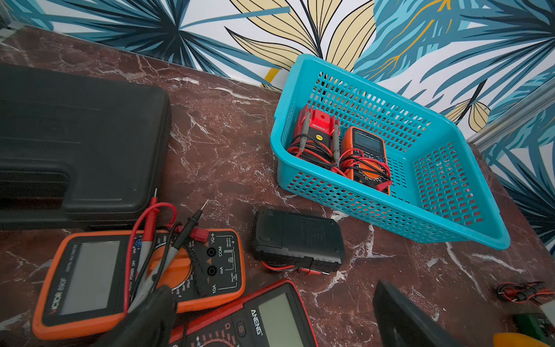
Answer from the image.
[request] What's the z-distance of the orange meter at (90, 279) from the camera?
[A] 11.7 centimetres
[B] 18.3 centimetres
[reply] [B] 18.3 centimetres
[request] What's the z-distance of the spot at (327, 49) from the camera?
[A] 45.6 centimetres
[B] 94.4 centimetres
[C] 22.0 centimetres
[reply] [A] 45.6 centimetres
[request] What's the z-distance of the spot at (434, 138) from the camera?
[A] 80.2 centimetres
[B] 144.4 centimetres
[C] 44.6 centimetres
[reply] [C] 44.6 centimetres
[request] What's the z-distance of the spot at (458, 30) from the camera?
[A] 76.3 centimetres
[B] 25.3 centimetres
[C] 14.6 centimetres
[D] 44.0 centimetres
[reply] [D] 44.0 centimetres
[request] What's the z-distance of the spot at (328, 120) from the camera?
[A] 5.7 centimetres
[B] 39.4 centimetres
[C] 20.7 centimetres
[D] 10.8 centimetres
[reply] [B] 39.4 centimetres
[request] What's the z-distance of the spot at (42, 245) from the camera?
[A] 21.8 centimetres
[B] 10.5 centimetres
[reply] [A] 21.8 centimetres
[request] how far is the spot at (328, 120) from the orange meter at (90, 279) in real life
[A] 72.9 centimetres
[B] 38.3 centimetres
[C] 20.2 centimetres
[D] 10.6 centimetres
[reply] [B] 38.3 centimetres
